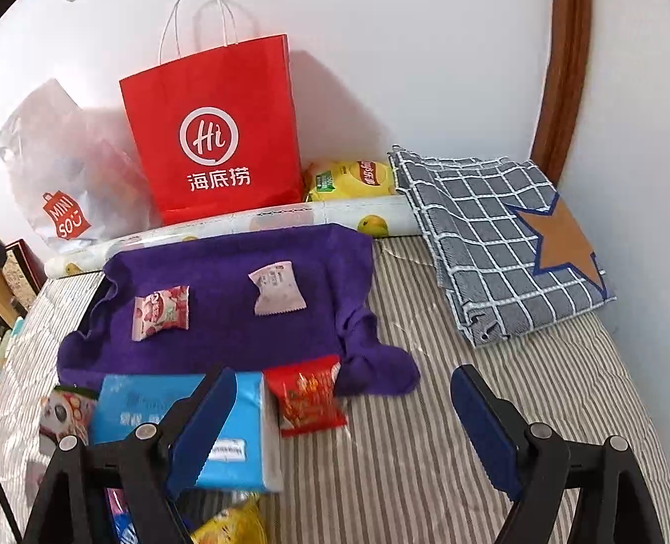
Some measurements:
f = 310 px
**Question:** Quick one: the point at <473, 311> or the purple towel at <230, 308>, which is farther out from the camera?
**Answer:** the purple towel at <230, 308>

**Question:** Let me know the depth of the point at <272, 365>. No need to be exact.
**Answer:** approx. 27 cm

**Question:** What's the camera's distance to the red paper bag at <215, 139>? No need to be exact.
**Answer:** approx. 35 cm

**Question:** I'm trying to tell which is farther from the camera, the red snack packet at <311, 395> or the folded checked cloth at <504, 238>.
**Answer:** the folded checked cloth

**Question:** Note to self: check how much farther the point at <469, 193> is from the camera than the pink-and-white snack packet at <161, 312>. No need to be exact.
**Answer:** approx. 10 cm

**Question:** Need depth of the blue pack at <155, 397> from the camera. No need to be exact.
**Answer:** approx. 19 cm

